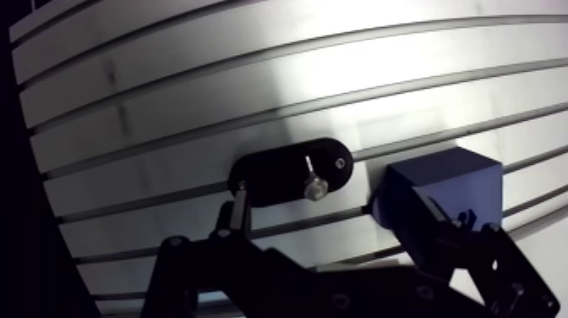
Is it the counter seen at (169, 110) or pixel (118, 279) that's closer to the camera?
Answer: the counter seen at (169, 110)
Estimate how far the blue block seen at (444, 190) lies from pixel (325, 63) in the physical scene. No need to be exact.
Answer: 135 millimeters
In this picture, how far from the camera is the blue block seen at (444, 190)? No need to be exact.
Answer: 202 millimeters
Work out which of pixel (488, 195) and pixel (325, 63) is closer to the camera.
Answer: pixel (488, 195)
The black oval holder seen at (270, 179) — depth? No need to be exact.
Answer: 261 millimeters
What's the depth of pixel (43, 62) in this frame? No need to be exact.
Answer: 254 millimeters
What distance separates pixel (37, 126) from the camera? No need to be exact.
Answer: 272 millimeters
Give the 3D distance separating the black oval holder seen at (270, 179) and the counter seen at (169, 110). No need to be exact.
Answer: 104 millimeters
